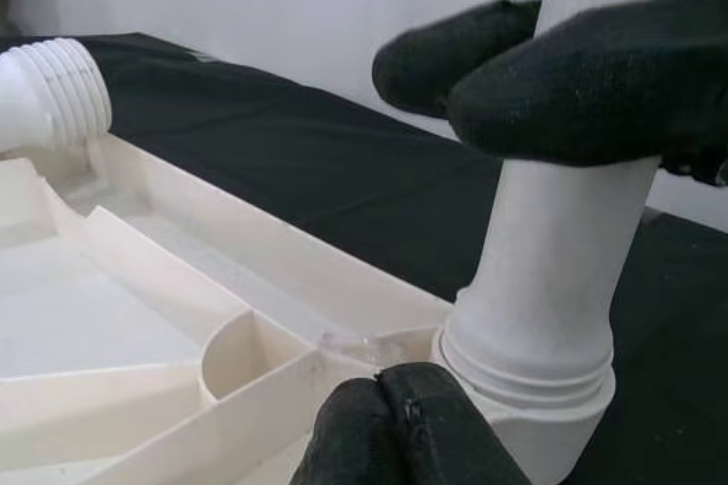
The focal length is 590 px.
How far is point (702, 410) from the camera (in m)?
0.22
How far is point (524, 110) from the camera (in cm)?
9.8
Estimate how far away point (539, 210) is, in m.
0.14
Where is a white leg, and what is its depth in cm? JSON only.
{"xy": [526, 335], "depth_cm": 15.6}
